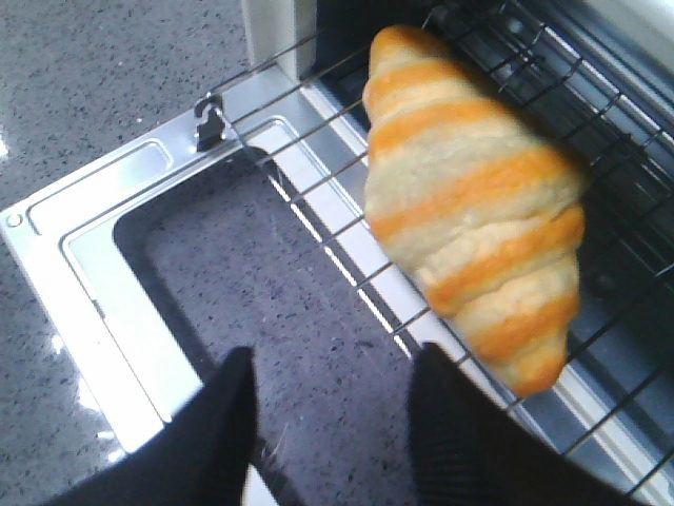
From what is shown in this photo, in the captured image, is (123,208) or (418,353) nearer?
(418,353)

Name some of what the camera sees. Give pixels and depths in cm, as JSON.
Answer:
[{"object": "bread", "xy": [474, 211], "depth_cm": 16.7}]

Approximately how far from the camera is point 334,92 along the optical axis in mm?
269

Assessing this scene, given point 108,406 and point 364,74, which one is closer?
point 108,406

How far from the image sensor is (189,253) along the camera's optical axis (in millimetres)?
271

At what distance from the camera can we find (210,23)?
0.343m

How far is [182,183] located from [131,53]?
127 millimetres

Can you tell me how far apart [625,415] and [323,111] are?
19.6cm

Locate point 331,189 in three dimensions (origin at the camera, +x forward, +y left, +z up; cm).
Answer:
(25.2, 0.5, 2.6)

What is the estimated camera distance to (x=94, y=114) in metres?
0.309

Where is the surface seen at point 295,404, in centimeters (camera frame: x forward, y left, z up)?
(24.6, 2.2, -7.7)

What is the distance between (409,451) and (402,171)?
0.441 ft

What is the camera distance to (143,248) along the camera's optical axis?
259 mm

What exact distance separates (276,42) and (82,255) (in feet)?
0.449

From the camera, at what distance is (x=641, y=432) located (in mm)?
217

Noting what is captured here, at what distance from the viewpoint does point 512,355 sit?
0.173 m

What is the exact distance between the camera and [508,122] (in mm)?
179

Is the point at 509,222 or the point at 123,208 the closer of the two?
the point at 509,222
